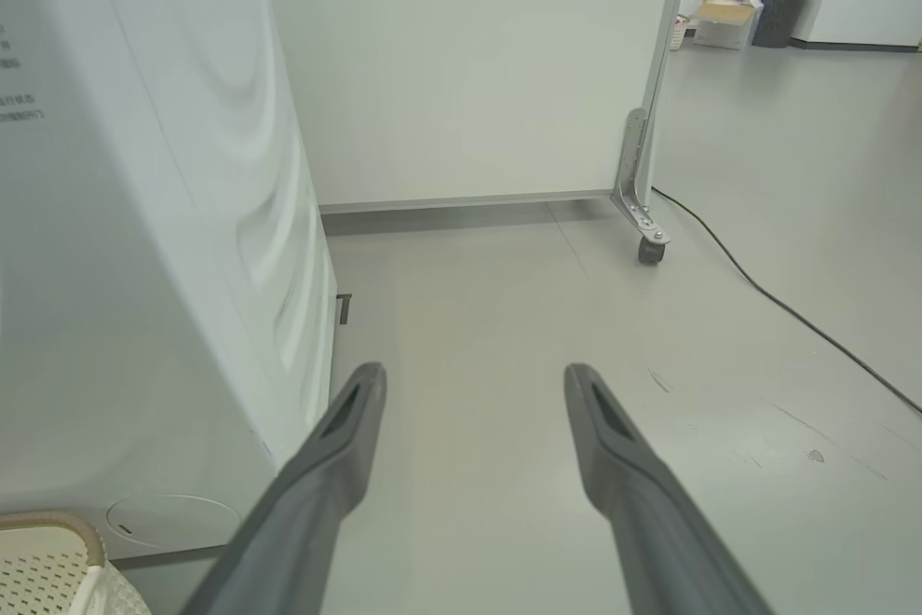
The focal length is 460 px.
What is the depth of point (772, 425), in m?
0.59
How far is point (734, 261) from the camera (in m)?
0.88
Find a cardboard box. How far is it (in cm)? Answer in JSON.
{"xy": [731, 34], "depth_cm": 235.7}
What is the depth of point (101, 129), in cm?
19.7
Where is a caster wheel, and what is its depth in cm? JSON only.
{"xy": [648, 250], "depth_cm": 84.0}
